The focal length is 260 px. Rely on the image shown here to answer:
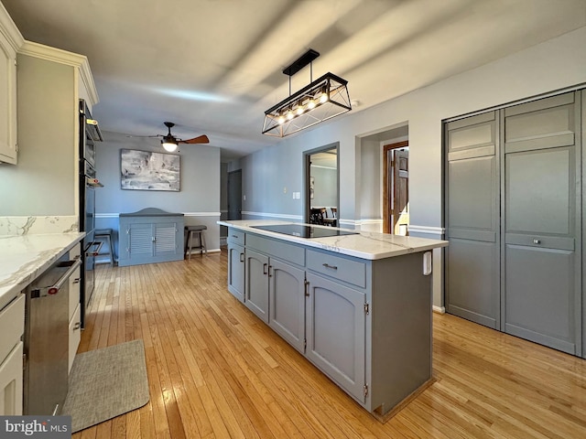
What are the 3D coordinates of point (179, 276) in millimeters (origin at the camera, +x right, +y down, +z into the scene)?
(-1784, 895, 4094)

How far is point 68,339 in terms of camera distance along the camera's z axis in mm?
1438

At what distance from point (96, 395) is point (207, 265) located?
3.31 meters

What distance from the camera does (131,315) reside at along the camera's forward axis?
2.66 metres

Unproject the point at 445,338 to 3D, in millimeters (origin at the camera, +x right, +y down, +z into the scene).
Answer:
(1314, 1030, 2256)

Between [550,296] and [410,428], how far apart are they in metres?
1.73

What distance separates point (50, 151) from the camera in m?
2.01

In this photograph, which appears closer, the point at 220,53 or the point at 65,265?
the point at 65,265

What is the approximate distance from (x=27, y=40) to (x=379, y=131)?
3434 millimetres

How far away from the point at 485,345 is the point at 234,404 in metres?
2.02

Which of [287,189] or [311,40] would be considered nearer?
[311,40]

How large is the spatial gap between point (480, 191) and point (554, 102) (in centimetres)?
83

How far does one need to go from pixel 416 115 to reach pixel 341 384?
9.13 ft

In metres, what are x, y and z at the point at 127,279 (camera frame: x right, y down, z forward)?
(-2.48, 0.90, 3.93)

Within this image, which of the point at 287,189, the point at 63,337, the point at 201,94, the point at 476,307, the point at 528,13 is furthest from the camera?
the point at 287,189

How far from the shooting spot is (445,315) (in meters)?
2.75

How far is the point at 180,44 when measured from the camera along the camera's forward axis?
83.3 inches

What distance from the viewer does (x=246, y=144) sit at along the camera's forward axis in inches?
224

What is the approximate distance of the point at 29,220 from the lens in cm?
197

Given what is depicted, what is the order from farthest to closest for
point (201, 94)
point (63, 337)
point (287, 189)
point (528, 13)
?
1. point (287, 189)
2. point (201, 94)
3. point (528, 13)
4. point (63, 337)

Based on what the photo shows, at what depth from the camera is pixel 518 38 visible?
6.61ft

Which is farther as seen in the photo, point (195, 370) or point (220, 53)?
point (220, 53)

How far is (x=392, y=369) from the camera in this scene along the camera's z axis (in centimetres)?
145
